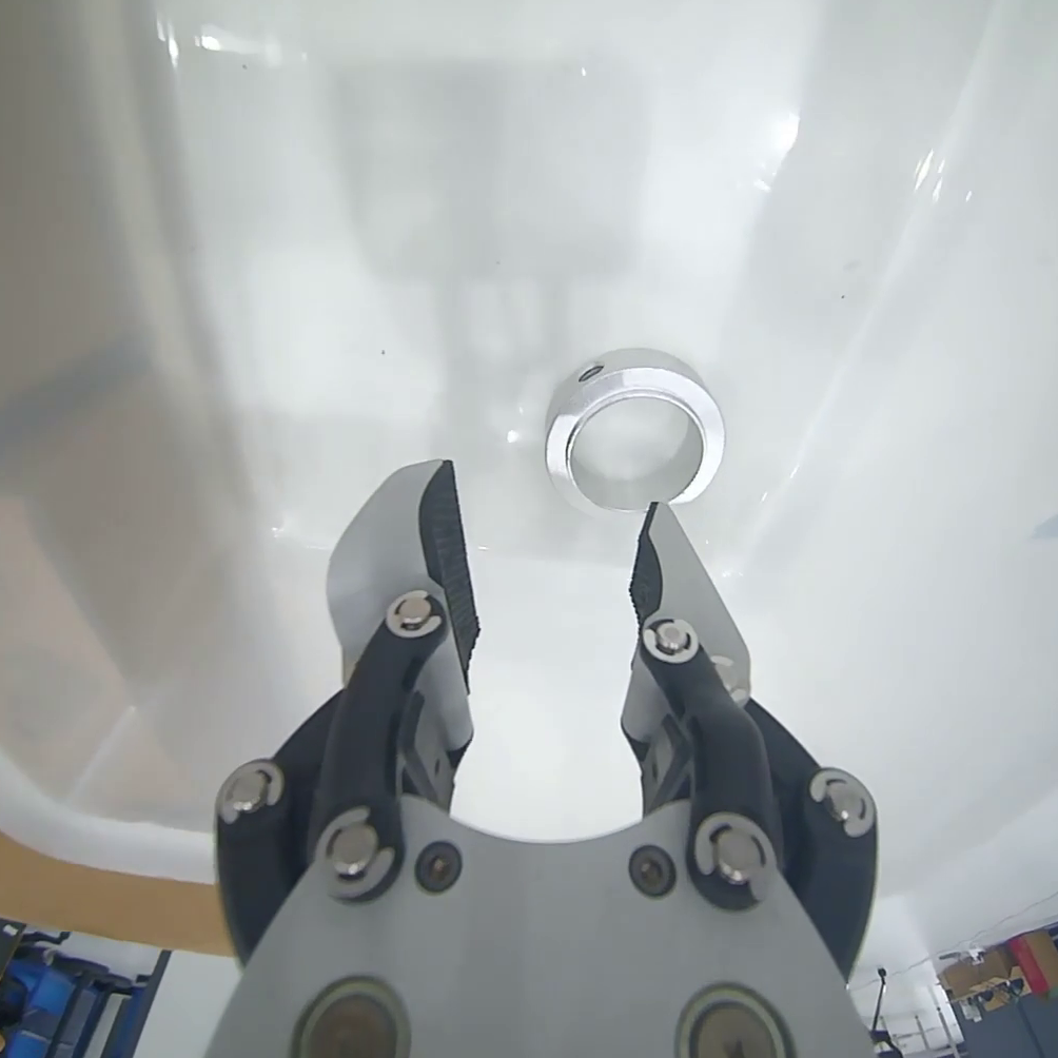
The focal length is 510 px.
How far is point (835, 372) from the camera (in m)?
0.14
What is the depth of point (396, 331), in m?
0.13
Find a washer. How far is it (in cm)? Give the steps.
Location: (620, 376)
Edge pixels: (546, 430), (724, 430)
Size in pixels = 724 - 546 = 178 px
Physical size ~ 4.8 cm
Depth = focal length * physical size / size in pixels = 510 * 4.8 / 178 = 13.8 cm
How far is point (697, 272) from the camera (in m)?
0.12
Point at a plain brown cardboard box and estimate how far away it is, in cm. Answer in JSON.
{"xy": [100, 894], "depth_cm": 26.8}
